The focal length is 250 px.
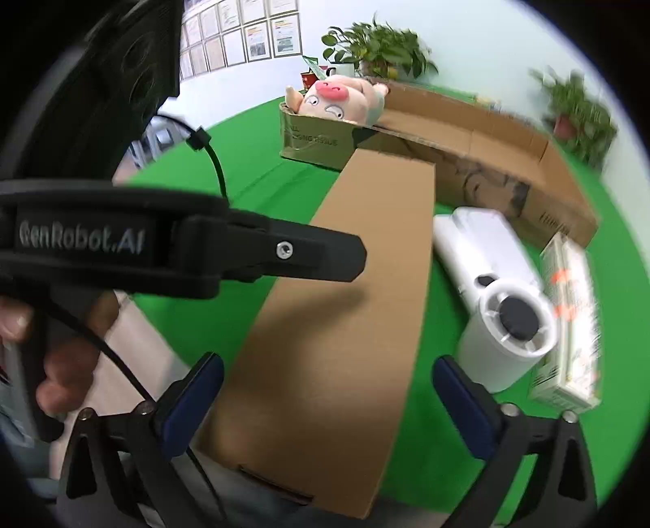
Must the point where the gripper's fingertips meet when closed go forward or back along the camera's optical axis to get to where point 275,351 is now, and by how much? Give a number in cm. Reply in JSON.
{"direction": "back", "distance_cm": 2.0}

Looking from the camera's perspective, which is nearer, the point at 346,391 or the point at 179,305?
the point at 346,391

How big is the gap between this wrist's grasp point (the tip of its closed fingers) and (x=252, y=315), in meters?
0.08

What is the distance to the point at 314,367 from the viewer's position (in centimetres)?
10.5

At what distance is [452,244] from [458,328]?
0.223 feet

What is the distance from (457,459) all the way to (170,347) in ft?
0.76

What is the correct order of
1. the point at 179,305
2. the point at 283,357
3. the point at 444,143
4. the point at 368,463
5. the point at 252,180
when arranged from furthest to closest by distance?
the point at 444,143 → the point at 252,180 → the point at 179,305 → the point at 283,357 → the point at 368,463

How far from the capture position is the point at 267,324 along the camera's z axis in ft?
0.39

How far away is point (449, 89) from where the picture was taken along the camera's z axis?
851 millimetres

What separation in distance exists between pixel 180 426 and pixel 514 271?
246mm

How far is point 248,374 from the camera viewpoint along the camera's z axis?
103 mm

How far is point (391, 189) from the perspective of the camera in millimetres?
180

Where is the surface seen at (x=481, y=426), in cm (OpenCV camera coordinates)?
(5.2, 4.9, 6.1)

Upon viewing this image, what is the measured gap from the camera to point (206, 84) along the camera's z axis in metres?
1.49

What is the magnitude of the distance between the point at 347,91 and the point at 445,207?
0.639ft

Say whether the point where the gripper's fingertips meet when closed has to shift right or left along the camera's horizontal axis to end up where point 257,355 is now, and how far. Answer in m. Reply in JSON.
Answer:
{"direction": "left", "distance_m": 0.034}

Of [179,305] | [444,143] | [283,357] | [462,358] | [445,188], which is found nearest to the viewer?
[283,357]

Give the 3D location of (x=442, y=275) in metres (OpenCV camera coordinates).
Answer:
(0.101, -0.004, 0.203)

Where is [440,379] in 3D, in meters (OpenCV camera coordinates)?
(0.050, 0.044, 0.096)

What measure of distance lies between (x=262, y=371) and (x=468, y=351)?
125 millimetres

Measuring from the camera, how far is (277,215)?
0.833ft

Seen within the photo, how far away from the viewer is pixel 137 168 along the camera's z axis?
80.00 inches

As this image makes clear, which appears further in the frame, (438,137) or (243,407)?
(438,137)

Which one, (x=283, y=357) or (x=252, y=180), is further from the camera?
(x=252, y=180)

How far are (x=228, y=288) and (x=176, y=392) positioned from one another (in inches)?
5.57

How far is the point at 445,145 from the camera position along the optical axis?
1.190 ft

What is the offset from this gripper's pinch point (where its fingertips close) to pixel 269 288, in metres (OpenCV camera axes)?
(-0.050, -0.030, 0.073)
